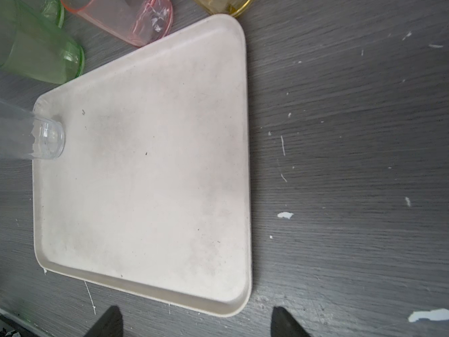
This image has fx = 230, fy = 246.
Estimate how far the tray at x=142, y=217 sits to the left or right of the gripper tips. Tell me briefly. Around 7.4 cm to the left.
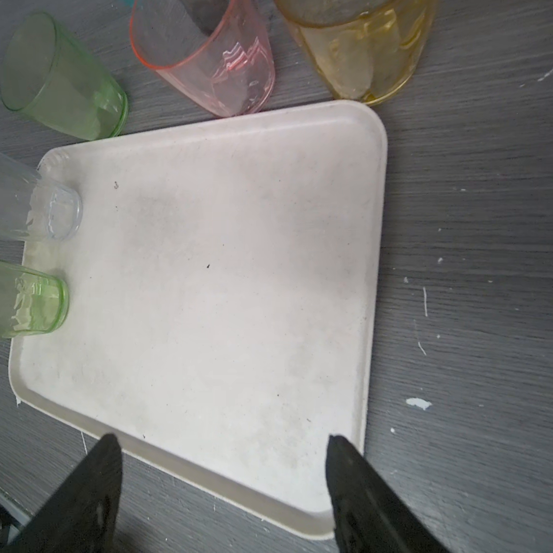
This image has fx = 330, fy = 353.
Estimate how far the tray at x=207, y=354 sits to the left or right of the gripper tips. Tell me briefly. Around 2.1 cm to the left.
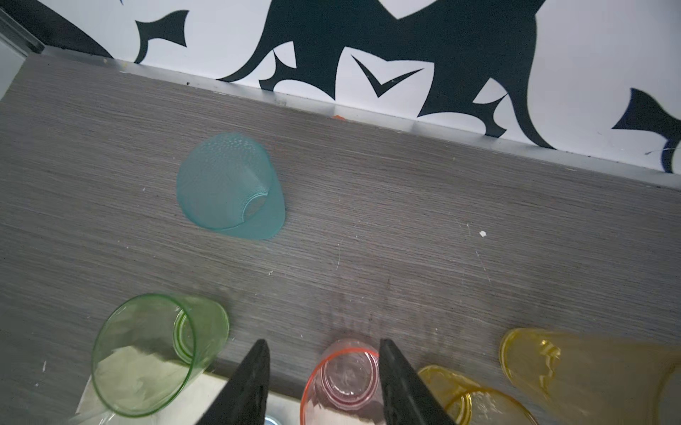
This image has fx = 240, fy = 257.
Estimate how far the blue tumbler sits to the left or right of the gripper tips. Tell me briefly. Around 10.5 cm to the left.
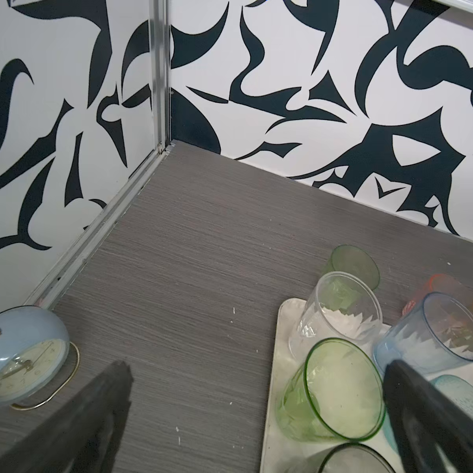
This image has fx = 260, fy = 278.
Estimate how far the clock sits to the left or right of the gripper tips. Tell me briefly. Around 22.7 cm to the left.
